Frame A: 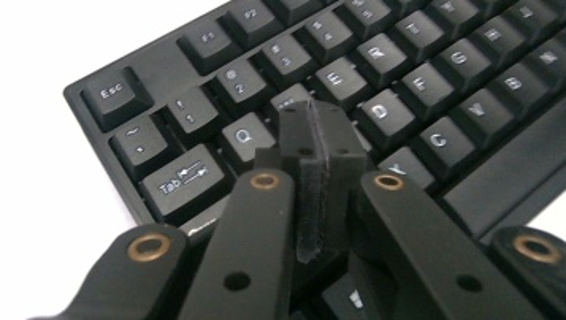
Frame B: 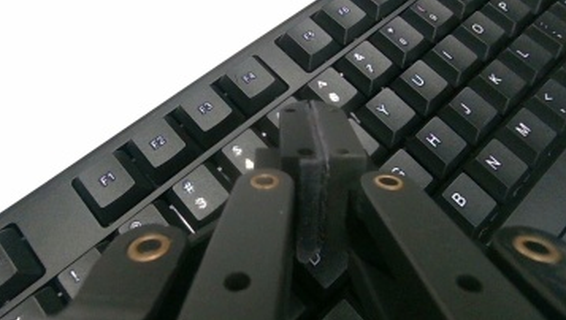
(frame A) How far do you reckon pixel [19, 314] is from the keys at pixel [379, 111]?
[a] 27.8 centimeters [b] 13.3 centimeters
b
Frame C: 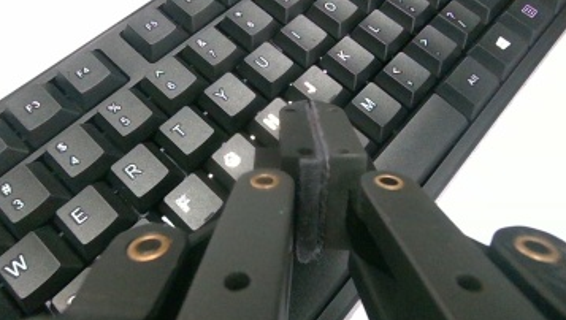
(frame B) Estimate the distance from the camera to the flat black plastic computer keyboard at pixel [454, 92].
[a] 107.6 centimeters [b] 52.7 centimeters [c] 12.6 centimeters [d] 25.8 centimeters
c
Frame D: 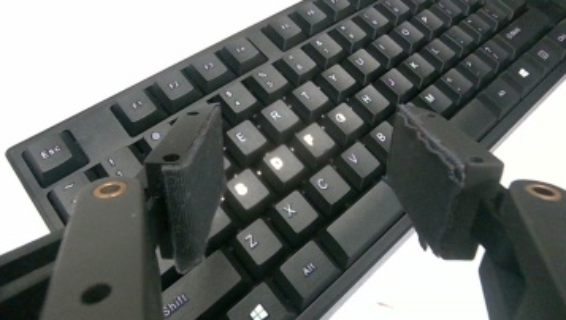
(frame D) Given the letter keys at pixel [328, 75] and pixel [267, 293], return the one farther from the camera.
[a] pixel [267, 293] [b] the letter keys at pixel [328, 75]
b
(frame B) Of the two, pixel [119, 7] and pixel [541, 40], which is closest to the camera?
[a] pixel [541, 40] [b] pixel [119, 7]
a
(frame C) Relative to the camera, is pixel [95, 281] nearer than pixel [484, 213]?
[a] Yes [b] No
a
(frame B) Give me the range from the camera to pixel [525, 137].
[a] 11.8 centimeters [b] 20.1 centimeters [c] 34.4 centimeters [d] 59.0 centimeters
a
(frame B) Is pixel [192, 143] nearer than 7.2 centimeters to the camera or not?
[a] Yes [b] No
b
